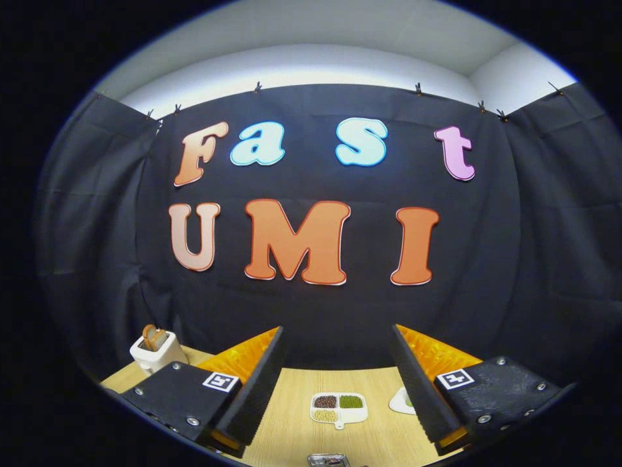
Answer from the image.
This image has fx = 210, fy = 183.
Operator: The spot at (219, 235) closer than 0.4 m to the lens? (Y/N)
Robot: N
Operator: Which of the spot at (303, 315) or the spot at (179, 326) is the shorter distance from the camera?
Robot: the spot at (303, 315)
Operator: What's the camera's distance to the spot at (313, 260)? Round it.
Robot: 0.68 m
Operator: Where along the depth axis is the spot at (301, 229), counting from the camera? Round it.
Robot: 0.68 m
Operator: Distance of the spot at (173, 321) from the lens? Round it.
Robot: 0.88 m
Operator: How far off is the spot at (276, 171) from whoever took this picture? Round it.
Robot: 0.70 m
